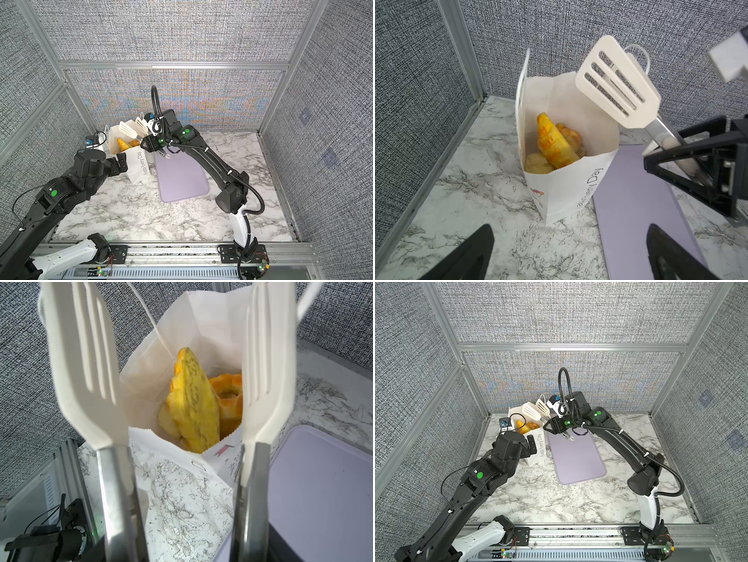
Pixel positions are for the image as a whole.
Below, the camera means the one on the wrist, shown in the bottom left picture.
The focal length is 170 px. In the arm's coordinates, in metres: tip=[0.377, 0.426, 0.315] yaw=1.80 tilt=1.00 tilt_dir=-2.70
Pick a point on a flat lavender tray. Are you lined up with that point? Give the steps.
Flat lavender tray: pixel (348, 491)
Going straight down, the gripper lands at: (235, 510)
Gap right in the picture ~ 0.199 m
Gap up in the picture ~ 0.026 m
Picture right, in the arm's axes = (cos(yaw), sin(yaw)) = (cos(1.80), sin(1.80)) = (-0.227, 0.974)
Picture up, in the arm's axes = (-sin(yaw), cos(yaw)) = (-0.974, -0.227)
Move = gap right * picture right + gap up * picture up = 0.199 * (-0.227, 0.974) + 0.026 * (-0.974, -0.227) = (-0.070, 0.188) m
Target = tip + move = (0.377, 0.426) + (-0.070, 0.188) = (0.307, 0.614) m
Distance to move = sqrt((-0.070)**2 + 0.188**2) = 0.201 m
Lined up (within 0.02 m)? 0.201 >= 0.02, so no
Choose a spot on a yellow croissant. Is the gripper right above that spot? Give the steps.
Yellow croissant: pixel (195, 401)
Going straight down, the gripper lands at: (235, 510)
Gap right in the picture ~ -0.018 m
Gap up in the picture ~ 0.117 m
Picture right, in the arm's axes = (cos(yaw), sin(yaw)) = (cos(1.80), sin(1.80)) = (-0.227, 0.974)
Picture up, in the arm's axes = (-sin(yaw), cos(yaw)) = (-0.974, -0.227)
Move = gap right * picture right + gap up * picture up = -0.018 * (-0.227, 0.974) + 0.117 * (-0.974, -0.227) = (-0.110, -0.044) m
Target = tip + move = (0.377, 0.426) + (-0.110, -0.044) = (0.267, 0.382) m
Distance to move = sqrt((-0.110)**2 + (-0.044)**2) = 0.118 m
Lined up (within 0.02 m)? 0.118 >= 0.02, so no
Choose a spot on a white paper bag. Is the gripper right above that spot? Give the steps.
White paper bag: pixel (194, 323)
Going straight down, the gripper lands at: (235, 510)
Gap right in the picture ~ -0.015 m
Gap up in the picture ~ 0.246 m
Picture right, in the arm's axes = (cos(yaw), sin(yaw)) = (cos(1.80), sin(1.80)) = (-0.227, 0.974)
Picture up, in the arm's axes = (-sin(yaw), cos(yaw)) = (-0.974, -0.227)
Move = gap right * picture right + gap up * picture up = -0.015 * (-0.227, 0.974) + 0.246 * (-0.974, -0.227) = (-0.236, -0.070) m
Target = tip + move = (0.377, 0.426) + (-0.236, -0.070) = (0.141, 0.356) m
Distance to move = sqrt((-0.236)**2 + (-0.070)**2) = 0.246 m
Lined up (within 0.02 m)? 0.246 >= 0.02, so no
